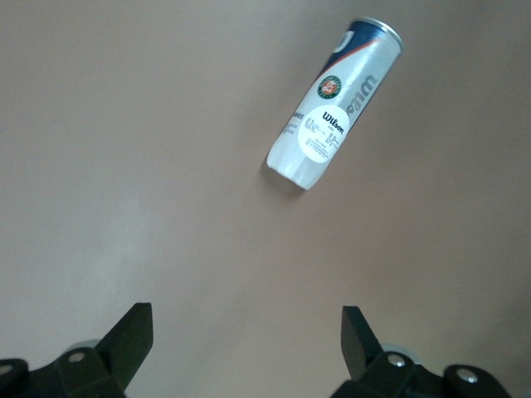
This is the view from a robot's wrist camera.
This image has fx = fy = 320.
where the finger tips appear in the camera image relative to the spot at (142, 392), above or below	above
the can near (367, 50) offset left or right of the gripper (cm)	12.8 right
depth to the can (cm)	37.8
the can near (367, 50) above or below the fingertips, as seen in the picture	above
